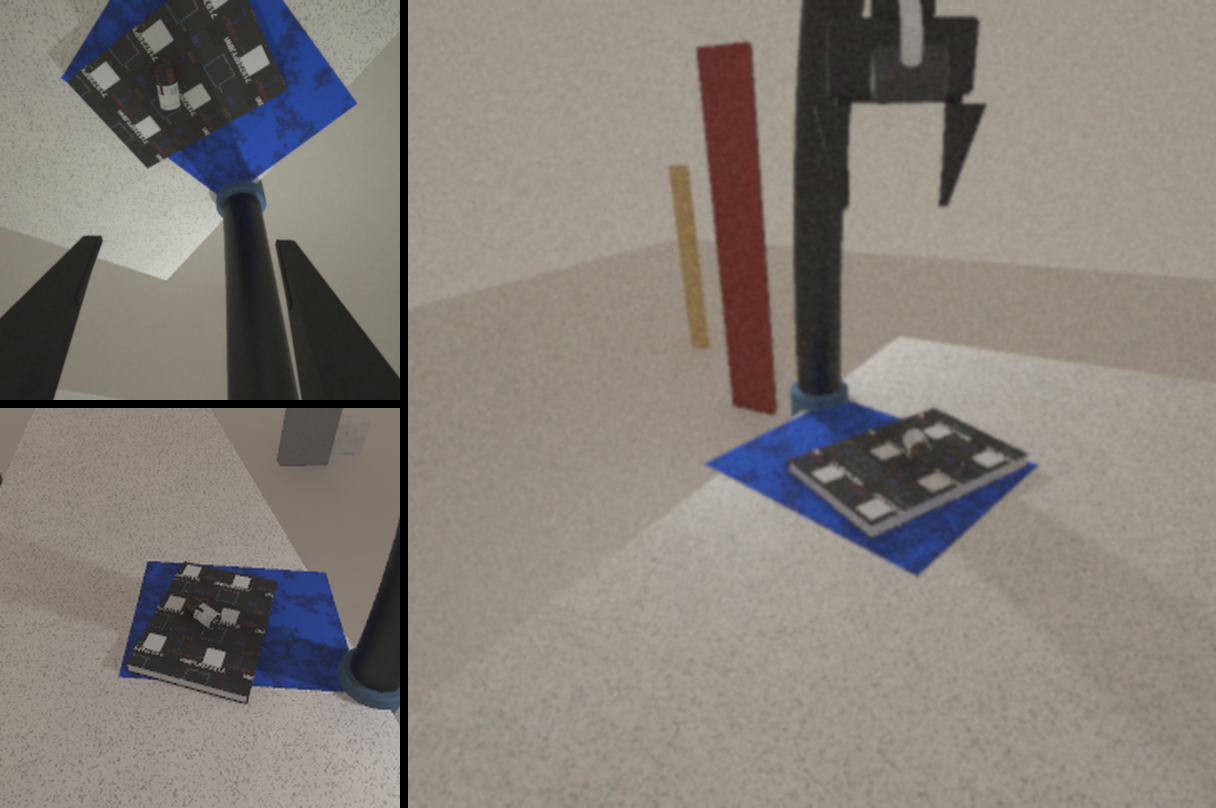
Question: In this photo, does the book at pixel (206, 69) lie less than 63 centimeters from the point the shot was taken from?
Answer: yep

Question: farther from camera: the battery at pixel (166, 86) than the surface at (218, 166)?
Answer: nope

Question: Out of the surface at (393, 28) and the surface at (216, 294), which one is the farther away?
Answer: The surface at (216, 294), I'd say.

